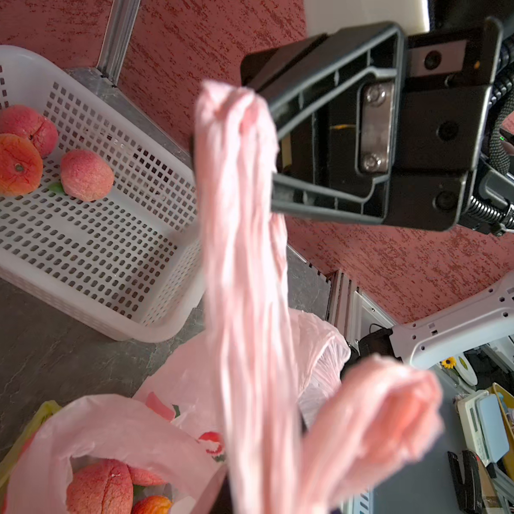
- Give the two-axis move, ignoring depth, that centers the gripper on the small peach at pixel (8, 163).
- 306 millimetres to the left, then 27 millimetres up.
- Fingertips to the reddish peach at pixel (88, 177): how far?
- 414 millimetres.
- State the lateral offset of the white basket at pixel (108, 258) with respect to the gripper tips.
- 231 millimetres to the left.
- fingertips to the white basket at pixel (108, 258), forward component along the gripper's axis only?
- 294 millimetres.
